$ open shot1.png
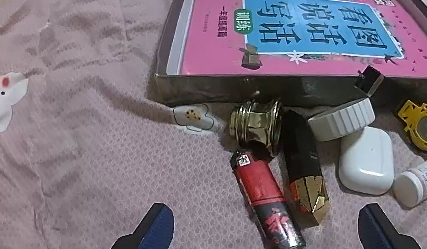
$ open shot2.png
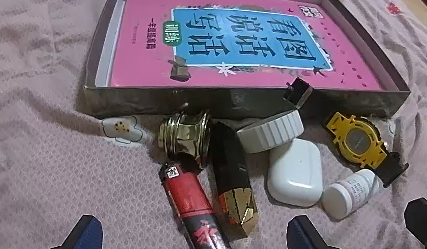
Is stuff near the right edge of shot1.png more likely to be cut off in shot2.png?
no
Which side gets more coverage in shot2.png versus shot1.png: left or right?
right
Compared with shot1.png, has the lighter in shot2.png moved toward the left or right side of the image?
left
